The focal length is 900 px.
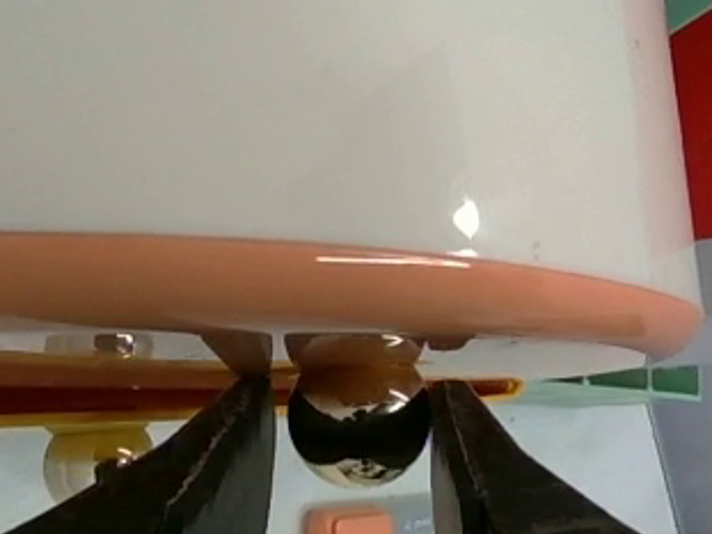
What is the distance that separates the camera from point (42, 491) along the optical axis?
0.324m

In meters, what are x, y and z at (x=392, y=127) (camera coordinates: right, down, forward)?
(0.004, -0.016, 0.102)

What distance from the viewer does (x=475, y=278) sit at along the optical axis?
0.345 feet

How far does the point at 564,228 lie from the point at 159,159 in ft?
0.175

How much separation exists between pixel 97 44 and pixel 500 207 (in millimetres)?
49

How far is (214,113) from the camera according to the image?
0.094m

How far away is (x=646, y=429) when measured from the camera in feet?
2.352

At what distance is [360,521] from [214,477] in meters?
0.331

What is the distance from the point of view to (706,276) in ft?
1.159

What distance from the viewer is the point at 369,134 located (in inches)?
3.95

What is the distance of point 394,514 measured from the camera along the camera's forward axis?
45.0 cm

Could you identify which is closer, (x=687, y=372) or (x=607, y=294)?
(x=607, y=294)

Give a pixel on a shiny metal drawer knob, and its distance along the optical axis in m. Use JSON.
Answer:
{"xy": [356, 427], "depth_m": 0.135}

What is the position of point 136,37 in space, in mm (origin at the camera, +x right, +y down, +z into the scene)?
(-22, -23, 92)

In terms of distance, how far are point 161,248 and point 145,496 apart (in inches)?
1.03

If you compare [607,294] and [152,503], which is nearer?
[152,503]

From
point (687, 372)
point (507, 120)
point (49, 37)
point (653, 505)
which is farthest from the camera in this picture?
point (653, 505)

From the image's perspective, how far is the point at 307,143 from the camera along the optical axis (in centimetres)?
9.7
